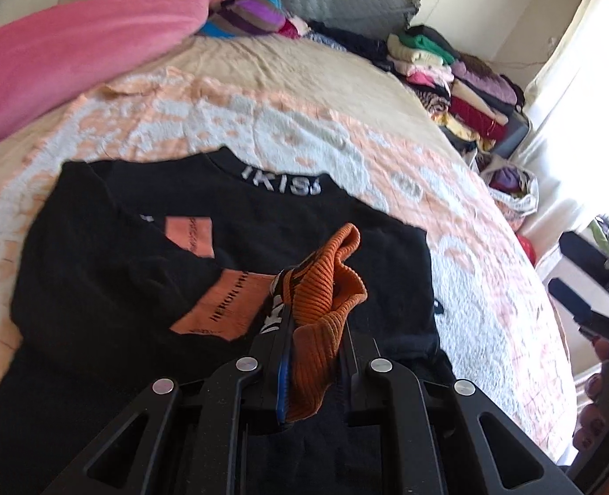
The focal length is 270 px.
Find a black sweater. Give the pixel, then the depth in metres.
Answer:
(105,284), 0.149 metres

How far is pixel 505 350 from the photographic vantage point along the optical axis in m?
0.274

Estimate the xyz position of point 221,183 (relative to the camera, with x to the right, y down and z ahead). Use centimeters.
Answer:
(-8.3, -6.4, 25.9)

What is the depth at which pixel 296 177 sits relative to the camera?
0.967 feet

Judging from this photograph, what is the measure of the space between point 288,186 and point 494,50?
2696 millimetres

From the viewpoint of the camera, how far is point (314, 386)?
0.086 m

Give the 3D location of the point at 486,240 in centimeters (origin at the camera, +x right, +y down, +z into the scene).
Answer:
(35.3, -1.4, 44.5)

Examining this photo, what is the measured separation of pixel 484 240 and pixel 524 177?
1302mm

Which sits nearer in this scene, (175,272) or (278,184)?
(175,272)

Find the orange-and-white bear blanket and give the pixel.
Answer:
[467,249]

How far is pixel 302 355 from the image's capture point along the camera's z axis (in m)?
0.090

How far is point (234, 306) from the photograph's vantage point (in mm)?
156

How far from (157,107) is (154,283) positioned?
0.332 meters

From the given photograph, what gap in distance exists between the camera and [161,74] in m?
0.394

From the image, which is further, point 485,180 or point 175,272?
point 485,180

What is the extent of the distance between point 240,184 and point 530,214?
1.721 metres

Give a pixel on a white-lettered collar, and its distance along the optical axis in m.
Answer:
[282, 183], 0.286 m

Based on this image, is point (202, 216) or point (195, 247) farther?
point (202, 216)

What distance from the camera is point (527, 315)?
0.349m

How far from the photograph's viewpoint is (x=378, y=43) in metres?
1.350
